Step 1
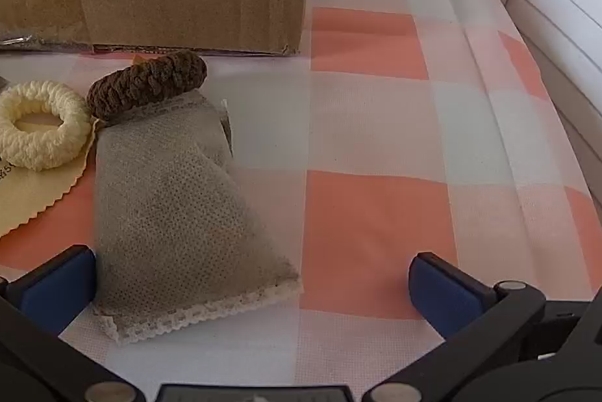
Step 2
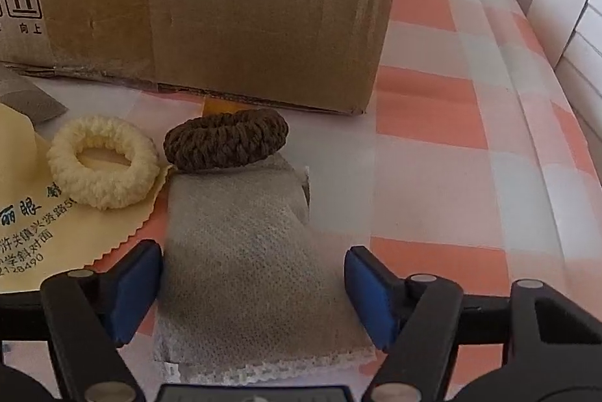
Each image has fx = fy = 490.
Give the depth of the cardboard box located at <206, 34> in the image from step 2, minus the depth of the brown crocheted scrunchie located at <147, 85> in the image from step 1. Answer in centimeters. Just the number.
3.0
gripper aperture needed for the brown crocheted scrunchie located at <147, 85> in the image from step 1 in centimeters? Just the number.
1.8
